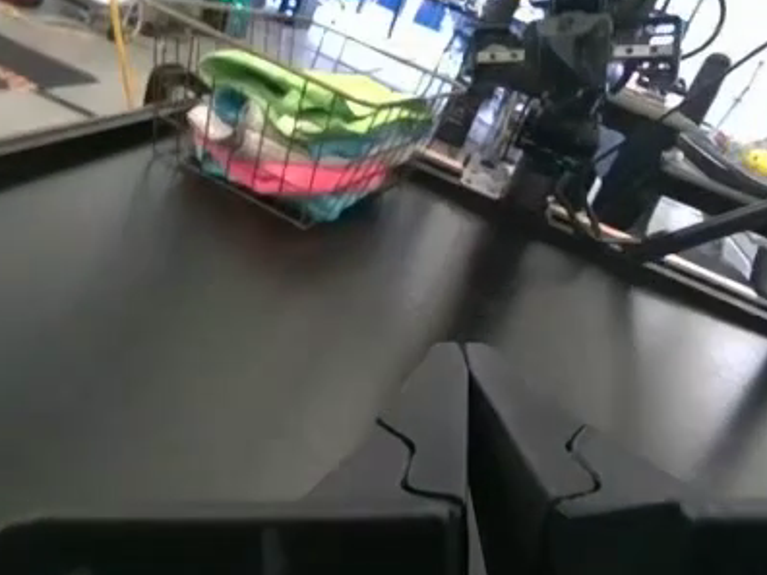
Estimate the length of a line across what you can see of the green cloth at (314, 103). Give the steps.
Actual size ≈ 16.6 cm
Edge pixels: (209, 82), (404, 121)
Apparent size = √((404 − 209)² + (121 − 82)²) = 199 px
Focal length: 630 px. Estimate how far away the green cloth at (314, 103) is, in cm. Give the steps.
Distance = focal length × actual size / apparent size = 630 × 16.6 / 199 = 52.6 cm
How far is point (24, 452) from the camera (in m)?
0.236
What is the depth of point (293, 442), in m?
0.291
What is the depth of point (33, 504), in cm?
22.0
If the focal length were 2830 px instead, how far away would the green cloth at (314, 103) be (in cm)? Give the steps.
Distance = focal length × actual size / apparent size = 2830 × 16.6 / 199 = 236.1 cm
